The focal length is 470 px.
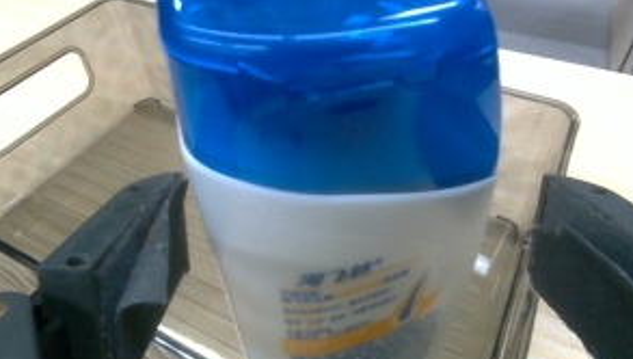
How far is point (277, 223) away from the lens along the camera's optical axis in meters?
0.068

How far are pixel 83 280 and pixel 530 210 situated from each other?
21.4 cm

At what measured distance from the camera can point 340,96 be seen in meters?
0.054

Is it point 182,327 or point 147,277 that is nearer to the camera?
point 147,277

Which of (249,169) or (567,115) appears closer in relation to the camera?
(249,169)

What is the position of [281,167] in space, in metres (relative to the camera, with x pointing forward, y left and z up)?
(0.061, 0.004, 0.002)

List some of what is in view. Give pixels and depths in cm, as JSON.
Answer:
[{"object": "bottle", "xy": [333, 176], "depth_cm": 6.3}]

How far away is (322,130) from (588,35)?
1844 millimetres

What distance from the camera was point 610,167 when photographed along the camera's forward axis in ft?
0.881

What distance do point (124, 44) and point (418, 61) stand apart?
276mm

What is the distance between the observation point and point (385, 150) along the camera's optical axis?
0.203ft

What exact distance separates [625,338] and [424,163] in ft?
0.144

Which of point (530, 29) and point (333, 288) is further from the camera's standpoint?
point (530, 29)

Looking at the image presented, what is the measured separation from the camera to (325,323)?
8.8 centimetres

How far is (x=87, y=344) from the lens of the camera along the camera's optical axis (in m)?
0.066

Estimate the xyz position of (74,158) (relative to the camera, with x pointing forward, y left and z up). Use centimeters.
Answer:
(28.6, 14.8, 1.3)

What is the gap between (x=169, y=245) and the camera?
88 millimetres

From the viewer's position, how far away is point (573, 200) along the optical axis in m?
0.086
